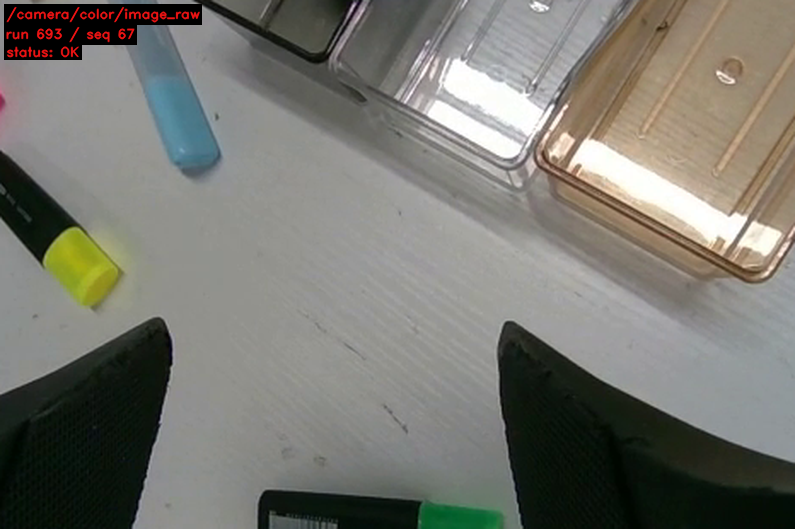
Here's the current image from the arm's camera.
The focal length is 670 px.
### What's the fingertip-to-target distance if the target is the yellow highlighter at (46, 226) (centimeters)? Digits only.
23.9

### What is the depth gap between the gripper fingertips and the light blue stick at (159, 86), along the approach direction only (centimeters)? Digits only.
18.2

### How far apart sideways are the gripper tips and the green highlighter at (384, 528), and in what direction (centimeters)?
1.6 to the right

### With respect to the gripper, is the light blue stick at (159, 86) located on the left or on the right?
left

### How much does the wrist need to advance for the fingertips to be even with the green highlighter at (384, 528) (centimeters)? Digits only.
0.5

